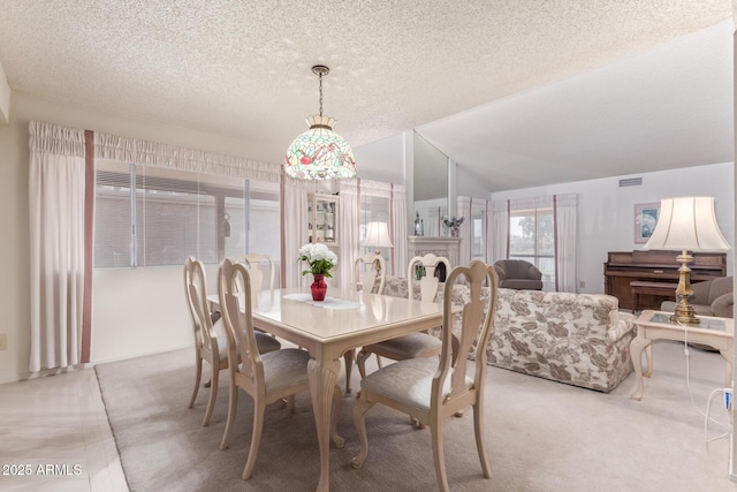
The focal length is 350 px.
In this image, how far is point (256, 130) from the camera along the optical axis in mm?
3990

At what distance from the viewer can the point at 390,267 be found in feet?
18.7

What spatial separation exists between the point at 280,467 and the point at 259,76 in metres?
2.64

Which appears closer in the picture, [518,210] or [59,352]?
[59,352]

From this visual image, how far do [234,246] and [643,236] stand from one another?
6588 millimetres

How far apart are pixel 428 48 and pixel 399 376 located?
210 cm

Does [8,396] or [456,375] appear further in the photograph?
[8,396]

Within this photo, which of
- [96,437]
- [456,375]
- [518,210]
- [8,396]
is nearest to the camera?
[456,375]

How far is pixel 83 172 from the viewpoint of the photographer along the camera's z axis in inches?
125

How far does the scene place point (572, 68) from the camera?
270 centimetres

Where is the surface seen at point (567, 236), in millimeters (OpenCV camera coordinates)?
(3883, -180, 6930)

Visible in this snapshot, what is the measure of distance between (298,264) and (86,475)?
9.73ft

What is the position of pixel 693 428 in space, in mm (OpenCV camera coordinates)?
(1930, 1080, 2104)

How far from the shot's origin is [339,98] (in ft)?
10.5

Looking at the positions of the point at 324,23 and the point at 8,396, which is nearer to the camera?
the point at 324,23

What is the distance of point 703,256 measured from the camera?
5.16 m

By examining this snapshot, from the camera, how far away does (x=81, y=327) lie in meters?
3.16

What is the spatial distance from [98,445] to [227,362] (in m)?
0.76

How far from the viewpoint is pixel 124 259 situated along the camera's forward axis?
346 cm

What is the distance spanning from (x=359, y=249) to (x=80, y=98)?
350 cm

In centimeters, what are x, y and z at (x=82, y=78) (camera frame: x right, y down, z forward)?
(-222, -130, 275)

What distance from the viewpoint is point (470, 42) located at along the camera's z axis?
2326 mm

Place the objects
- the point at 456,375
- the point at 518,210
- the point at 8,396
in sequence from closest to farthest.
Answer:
the point at 456,375
the point at 8,396
the point at 518,210
